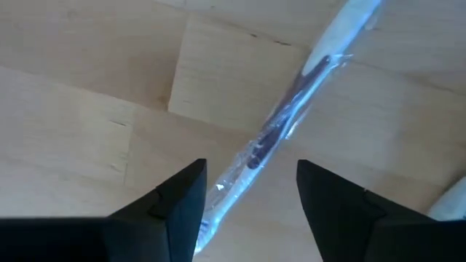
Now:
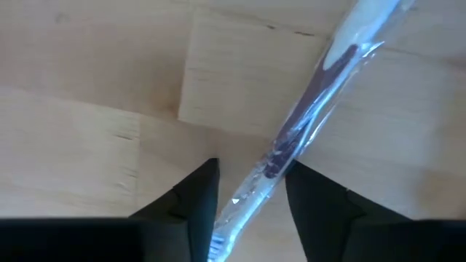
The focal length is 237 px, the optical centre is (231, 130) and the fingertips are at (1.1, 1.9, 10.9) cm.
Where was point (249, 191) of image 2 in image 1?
[232, 179]
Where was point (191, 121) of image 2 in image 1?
[180, 113]
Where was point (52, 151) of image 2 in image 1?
[55, 131]
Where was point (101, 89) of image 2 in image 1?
[102, 80]
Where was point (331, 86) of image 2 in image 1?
[307, 89]
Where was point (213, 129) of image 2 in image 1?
[200, 121]
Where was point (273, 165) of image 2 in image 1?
[255, 157]
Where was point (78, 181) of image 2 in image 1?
[74, 160]
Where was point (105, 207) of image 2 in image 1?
[97, 184]
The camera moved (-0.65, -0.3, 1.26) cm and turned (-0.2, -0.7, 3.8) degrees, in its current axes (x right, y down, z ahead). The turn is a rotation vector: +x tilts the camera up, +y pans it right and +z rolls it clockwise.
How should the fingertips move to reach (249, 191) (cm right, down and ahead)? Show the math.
Match in image 1: (232, 179)
Lens distortion: small
Corrected for the turn = (232, 179) rotated by (0.2, 0.7, -3.8) degrees = (238, 178)
Shift in y = 178 − 191 = -13 px
Pixels from centre = 178 − 130 = 48 px
Depth = (focal length × move down − pixels from centre × move ahead) / shift = (237 × (-0.3) − 48 × 1.26) / (-13) = (-71.1 − 60.48) / (-13) = -131.58 / (-13) = 10.1 cm
Right of the camera = (x − centre x) × depth / focal length = (249 − 231) × 10.1 / 237 = 0.8 cm
Down from the camera = (y − centre y) × depth / focal length = (191 − 130) × 10.1 / 237 = 2.6 cm
From the fingertips = (right, down, depth) − fingertips = (0.8, 2.6, 10.1) − (1.1, 1.9, 10.9) = (-0.3, 0.7, -0.8) cm
If I closed now, would that point be between the fingertips? yes
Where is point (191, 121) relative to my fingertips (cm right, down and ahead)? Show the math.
Match in image 1: (180, 113)
Lens distortion: small
Corrected for the turn = (180, 113) rotated by (0.2, 0.7, -3.8) degrees = (182, 116)
Shift in x = 182 − 191 = -9 px, too small to triangulate
Depth by eye ≈ 10.2 cm
Right of the camera = (x − centre x) × depth / focal length = (191 − 231) × 10.2 / 237 = -1.7 cm
Down from the camera = (y − centre y) × depth / focal length = (121 − 130) × 10.2 / 237 = -0.4 cm
From the fingertips = (right, down, depth) − fingertips = (-1.7, -0.4, 10.2) − (1.1, 1.9, 10.9) = (-2.8, -2.3, -0.7) cm
If I closed now, would that point be between the fingertips? no
